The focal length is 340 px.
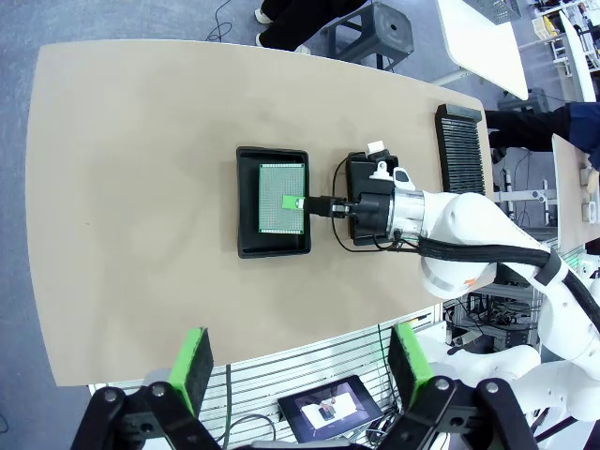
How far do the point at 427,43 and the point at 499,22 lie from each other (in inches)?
45.15

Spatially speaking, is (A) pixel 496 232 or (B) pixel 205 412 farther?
(B) pixel 205 412

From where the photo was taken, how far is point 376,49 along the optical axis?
1433 millimetres

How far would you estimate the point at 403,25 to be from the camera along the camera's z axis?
1427 mm

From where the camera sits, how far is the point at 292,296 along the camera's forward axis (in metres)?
0.64

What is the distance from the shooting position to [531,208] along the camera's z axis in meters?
2.77

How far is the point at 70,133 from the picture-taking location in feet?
1.46

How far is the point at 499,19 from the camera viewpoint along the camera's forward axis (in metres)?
1.02

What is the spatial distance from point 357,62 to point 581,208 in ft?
5.15

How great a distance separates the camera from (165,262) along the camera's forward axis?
529mm

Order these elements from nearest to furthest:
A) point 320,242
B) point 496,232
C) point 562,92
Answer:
point 496,232
point 320,242
point 562,92

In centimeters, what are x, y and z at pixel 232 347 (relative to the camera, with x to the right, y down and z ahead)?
(-12.4, 21.5, 58.4)

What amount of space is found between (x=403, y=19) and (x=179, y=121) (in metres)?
1.46

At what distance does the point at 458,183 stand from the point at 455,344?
171.3 cm

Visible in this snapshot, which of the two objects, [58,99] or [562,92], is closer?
[58,99]

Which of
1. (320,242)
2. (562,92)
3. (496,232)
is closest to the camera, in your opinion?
(496,232)

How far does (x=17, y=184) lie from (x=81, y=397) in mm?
950

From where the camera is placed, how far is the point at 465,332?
216.9cm

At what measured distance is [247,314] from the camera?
59.9 cm

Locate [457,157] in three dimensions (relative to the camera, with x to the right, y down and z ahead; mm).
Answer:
(426, -195, 838)

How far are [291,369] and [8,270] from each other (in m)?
1.20

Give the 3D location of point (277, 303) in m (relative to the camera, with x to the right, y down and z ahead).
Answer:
(-0.043, 0.138, 0.625)

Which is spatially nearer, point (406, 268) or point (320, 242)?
point (320, 242)
